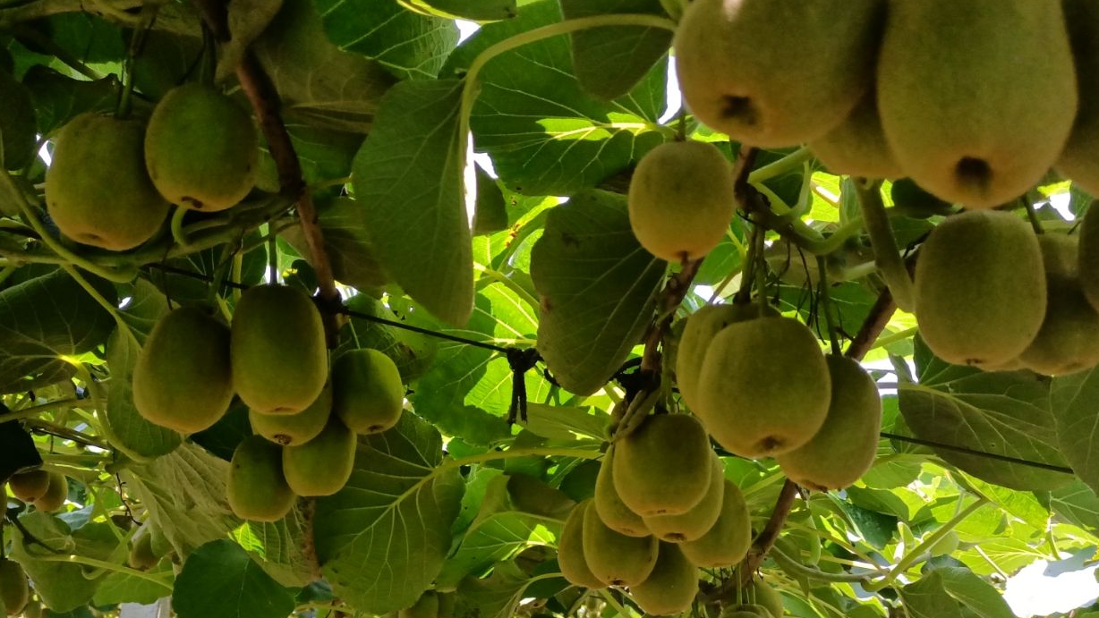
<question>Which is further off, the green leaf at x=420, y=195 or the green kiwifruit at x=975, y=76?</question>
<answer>green leaf</answer>
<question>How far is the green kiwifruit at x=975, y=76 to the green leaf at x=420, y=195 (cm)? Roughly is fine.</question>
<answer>26</answer>
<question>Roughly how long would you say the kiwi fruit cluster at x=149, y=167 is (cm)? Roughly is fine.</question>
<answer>10</answer>
